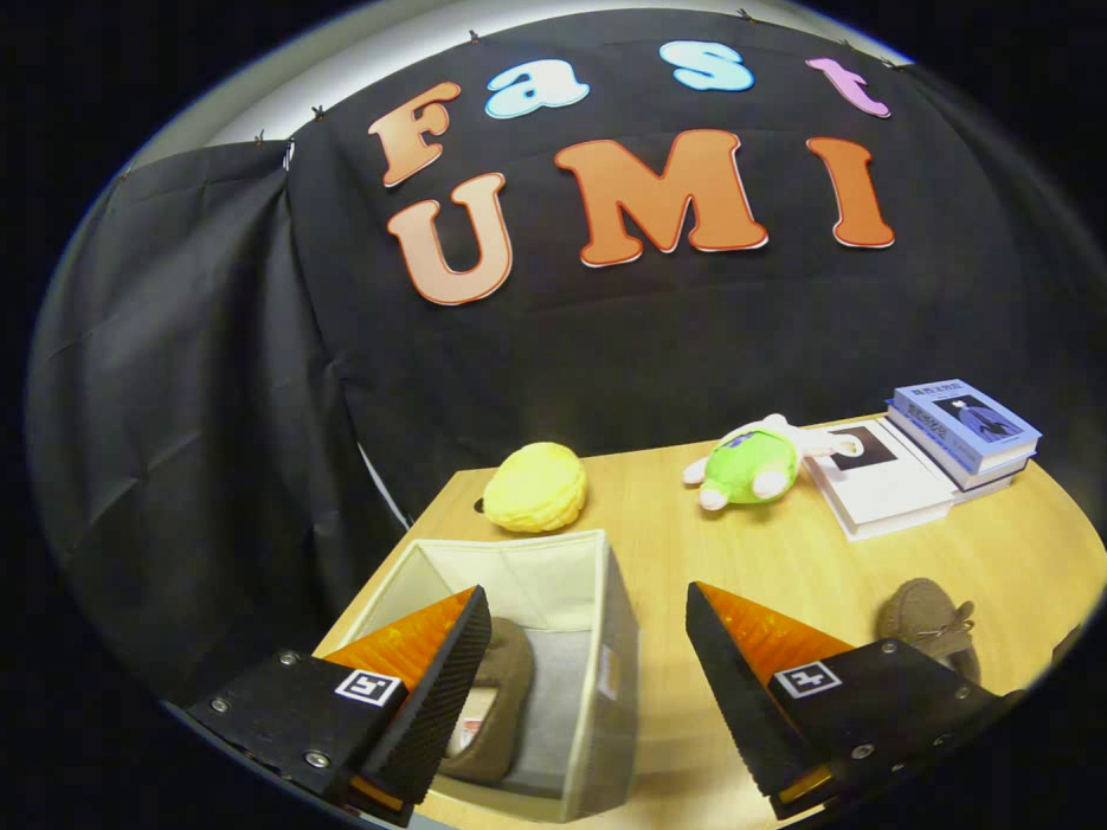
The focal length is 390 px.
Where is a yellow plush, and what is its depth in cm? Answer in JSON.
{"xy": [534, 488], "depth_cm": 53.5}
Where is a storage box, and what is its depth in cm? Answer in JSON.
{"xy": [575, 654], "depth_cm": 33.3}
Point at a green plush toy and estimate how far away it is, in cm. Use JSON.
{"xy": [754, 467], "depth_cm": 44.5}
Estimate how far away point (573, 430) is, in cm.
87.5
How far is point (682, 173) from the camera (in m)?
0.558
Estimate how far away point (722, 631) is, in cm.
10.2
